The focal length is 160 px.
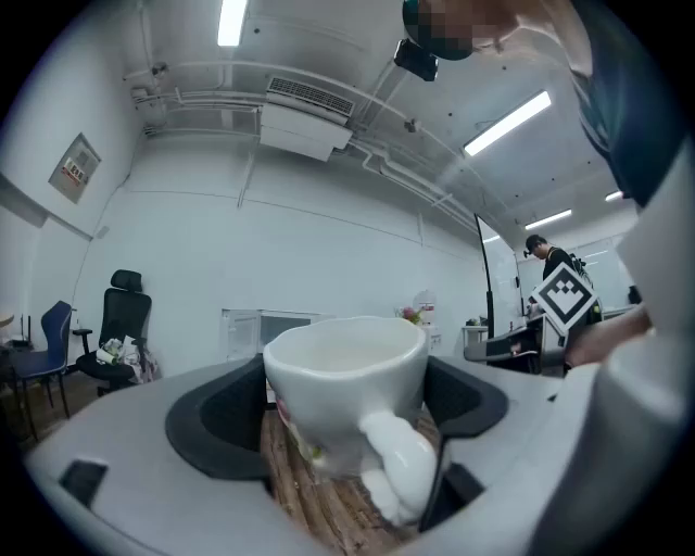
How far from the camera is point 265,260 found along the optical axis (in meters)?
1.600

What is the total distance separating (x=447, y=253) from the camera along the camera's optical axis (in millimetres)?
2912

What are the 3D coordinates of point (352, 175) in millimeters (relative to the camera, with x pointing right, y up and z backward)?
(84, 1608, -2322)

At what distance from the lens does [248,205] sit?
1615 millimetres

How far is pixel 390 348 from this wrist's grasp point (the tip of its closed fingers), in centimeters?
2.4

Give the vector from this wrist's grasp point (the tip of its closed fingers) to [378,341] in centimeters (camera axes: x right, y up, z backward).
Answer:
(1.5, 0.6, -0.5)

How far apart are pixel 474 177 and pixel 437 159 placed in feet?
3.743

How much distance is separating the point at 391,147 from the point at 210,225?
2.537 metres

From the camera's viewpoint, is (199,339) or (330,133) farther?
(330,133)

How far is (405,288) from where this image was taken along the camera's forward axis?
7.469 feet

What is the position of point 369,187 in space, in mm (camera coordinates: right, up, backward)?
(363, 1449, -2411)

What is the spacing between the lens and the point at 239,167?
1.625 meters

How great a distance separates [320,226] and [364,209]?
29.85 inches

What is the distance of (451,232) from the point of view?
3.119 meters

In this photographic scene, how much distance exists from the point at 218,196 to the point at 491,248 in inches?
107.16

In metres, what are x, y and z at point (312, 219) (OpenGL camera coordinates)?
(-0.422, 0.705, -1.903)

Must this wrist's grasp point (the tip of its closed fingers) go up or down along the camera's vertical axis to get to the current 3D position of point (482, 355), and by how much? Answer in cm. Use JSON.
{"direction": "down", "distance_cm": 5.5}

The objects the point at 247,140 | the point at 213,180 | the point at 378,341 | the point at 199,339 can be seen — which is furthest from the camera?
the point at 247,140

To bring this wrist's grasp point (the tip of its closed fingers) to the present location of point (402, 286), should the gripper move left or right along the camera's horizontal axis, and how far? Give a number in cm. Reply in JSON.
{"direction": "right", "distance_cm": 77.9}

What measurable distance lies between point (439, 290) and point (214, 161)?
12.686 ft

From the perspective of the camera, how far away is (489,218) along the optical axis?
3.343m

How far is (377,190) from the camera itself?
2.462m

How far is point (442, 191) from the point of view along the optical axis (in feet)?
7.144

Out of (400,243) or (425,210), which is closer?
(400,243)

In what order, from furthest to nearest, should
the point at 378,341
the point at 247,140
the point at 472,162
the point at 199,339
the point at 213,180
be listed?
the point at 472,162, the point at 247,140, the point at 213,180, the point at 199,339, the point at 378,341

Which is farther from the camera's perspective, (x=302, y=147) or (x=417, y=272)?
(x=417, y=272)

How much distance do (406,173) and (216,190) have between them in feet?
7.851
